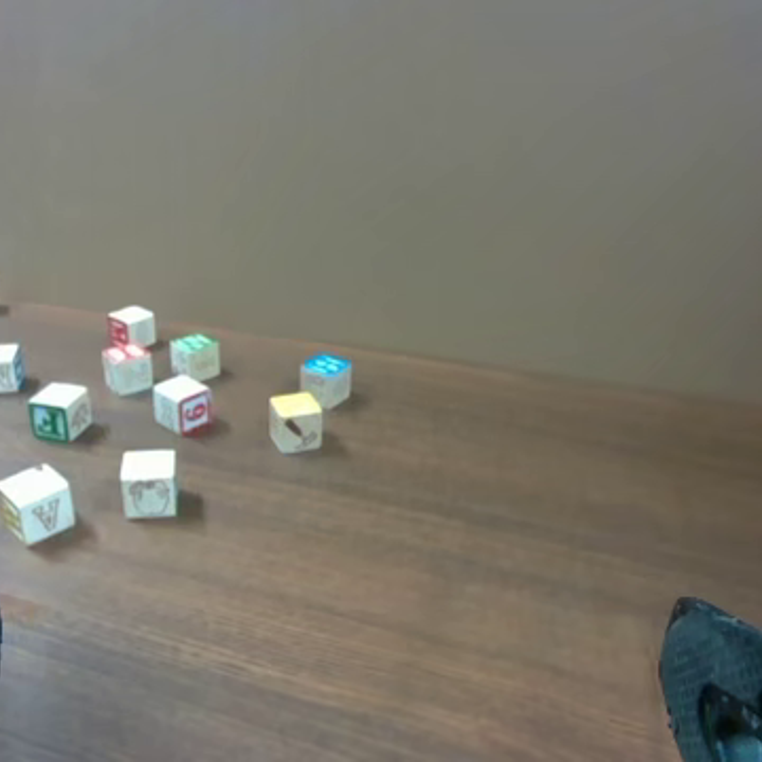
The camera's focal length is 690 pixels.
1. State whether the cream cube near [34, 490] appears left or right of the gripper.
Left
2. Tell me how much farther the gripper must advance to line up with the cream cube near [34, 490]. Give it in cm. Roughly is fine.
25 cm
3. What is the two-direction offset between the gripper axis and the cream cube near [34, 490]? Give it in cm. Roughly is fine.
17 cm to the left; 14 cm down
